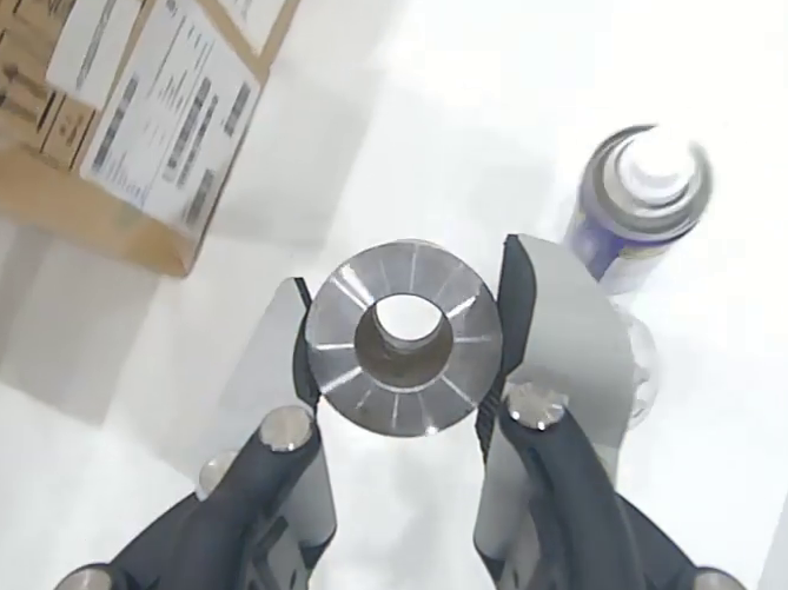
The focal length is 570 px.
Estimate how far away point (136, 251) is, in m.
0.29
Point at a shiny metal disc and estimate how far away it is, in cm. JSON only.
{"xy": [394, 385], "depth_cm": 10.8}
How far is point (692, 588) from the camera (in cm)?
6.9
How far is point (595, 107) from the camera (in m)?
0.30
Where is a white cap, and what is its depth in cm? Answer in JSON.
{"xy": [656, 165], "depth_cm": 18.5}
